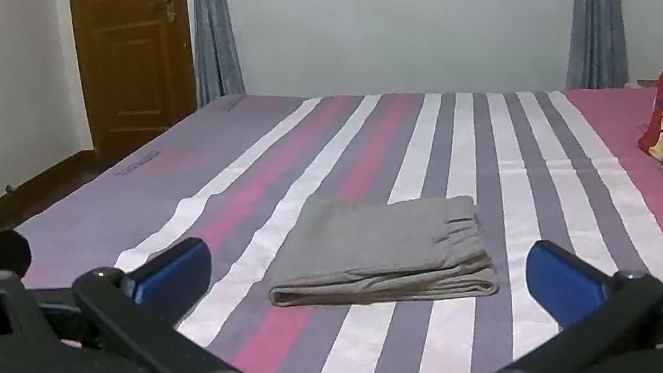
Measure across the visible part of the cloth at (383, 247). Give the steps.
True span: about 28.5 cm
Edge pixels: (278, 251), (483, 245)
Span in the image = sqrt((483 - 278)^2 + (251 - 245)^2) = 205 px
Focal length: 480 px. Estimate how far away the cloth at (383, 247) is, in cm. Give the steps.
Distance from the camera = focal length * true span / span in the image = 480 * 28.5 / 205 = 66.7 cm
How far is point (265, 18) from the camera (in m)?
2.113
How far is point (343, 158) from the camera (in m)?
1.046
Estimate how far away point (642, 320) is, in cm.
7.1
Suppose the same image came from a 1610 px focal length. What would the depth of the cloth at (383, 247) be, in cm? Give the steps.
Distance from the camera = focal length * true span / span in the image = 1610 * 28.5 / 205 = 223.8 cm
